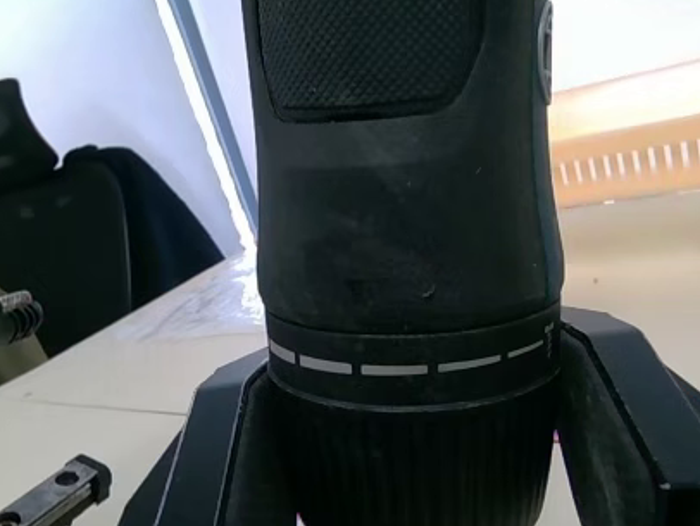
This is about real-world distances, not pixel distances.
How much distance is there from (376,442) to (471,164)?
0.03m

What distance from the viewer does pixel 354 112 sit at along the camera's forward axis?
7.1cm

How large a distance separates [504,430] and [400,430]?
0.040 ft

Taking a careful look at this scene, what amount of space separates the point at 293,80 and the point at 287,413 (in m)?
0.04

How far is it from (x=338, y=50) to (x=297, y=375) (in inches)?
1.39

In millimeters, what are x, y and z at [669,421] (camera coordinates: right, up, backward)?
(31, -15, -64)

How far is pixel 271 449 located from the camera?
0.262 feet

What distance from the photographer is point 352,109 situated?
0.232ft

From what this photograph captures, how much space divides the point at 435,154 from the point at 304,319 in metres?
0.02

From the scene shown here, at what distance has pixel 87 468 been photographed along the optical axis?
0.18m

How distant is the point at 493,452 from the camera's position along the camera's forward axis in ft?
0.25

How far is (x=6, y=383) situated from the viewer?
0.61m

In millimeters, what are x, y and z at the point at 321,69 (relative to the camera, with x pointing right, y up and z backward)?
(-3, 20, -71)

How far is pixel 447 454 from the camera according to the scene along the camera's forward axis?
7.4 cm

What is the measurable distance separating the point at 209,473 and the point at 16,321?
0.370ft

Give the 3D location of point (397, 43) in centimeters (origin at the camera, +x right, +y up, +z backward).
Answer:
(0.5, 2.1, -6.8)

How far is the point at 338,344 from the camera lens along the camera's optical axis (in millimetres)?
74

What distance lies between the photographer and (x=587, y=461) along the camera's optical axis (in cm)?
7.5
